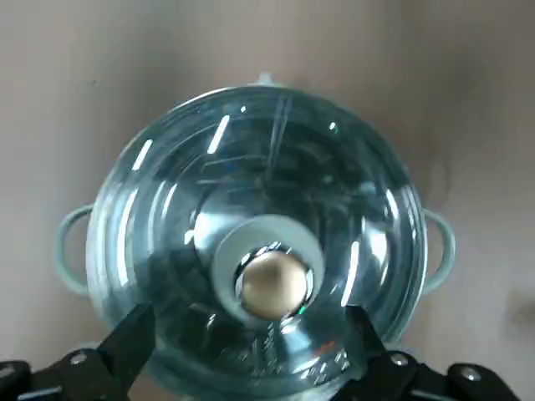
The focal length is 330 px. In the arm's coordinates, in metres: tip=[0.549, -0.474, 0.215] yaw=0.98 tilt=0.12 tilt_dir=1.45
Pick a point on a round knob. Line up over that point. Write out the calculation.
Round knob: at (272, 282)
Where the gripper would land: (250, 293)
Offset right in the image ≈ 0.013 m
Offset up in the image ≈ 0.006 m
Image right, in the arm's axes = (cos(yaw), sin(yaw)) = (cos(0.98), sin(0.98)) = (0.557, 0.830)
Image up, in the arm's axes = (-sin(yaw), cos(yaw)) = (-0.830, 0.557)
Move = offset right * image right + offset up * image up = 0.013 * (0.557, 0.830) + 0.006 * (-0.830, 0.557) = (0.002, 0.014) m
New position = tip + move = (0.549, -0.474) + (0.002, 0.014) = (0.551, -0.460) m
Distance to move = sqrt(0.002^2 + 0.014^2) = 0.014 m
Lined up to begin with (within 0.02 m)? 0.014 < 0.02, so yes
